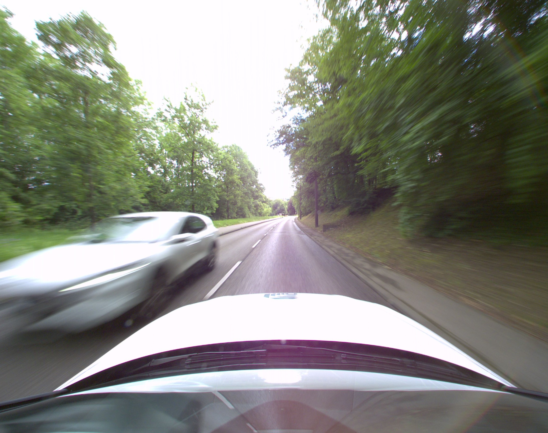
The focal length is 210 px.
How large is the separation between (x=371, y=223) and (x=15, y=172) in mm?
25105

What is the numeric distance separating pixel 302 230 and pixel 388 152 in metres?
15.5

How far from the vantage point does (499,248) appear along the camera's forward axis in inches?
168

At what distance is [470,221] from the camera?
556 centimetres

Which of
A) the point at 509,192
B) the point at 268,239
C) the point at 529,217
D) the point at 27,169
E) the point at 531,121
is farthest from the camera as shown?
the point at 27,169

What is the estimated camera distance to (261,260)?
697cm

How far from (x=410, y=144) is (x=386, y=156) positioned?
1.17m

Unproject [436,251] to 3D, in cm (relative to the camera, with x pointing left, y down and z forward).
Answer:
(-413, 94, 535)

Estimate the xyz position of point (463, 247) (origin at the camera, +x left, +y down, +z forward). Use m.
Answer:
(-4.53, 0.77, 5.00)

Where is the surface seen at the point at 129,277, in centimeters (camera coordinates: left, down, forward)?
(237, 98, 327)

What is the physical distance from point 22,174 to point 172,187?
16.3 m

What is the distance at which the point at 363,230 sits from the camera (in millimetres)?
10979

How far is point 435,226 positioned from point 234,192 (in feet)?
135

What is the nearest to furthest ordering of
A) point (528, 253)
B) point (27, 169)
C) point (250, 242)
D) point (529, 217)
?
point (528, 253), point (529, 217), point (250, 242), point (27, 169)

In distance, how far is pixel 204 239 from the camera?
5.24 metres

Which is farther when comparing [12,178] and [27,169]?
[27,169]

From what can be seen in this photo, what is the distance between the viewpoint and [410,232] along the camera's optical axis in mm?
7253

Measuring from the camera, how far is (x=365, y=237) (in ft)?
31.0

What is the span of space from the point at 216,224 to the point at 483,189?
336 inches

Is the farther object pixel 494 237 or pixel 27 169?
pixel 27 169

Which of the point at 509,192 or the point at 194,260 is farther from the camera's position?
the point at 509,192

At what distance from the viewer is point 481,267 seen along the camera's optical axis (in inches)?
158

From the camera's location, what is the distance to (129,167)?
46.7 ft
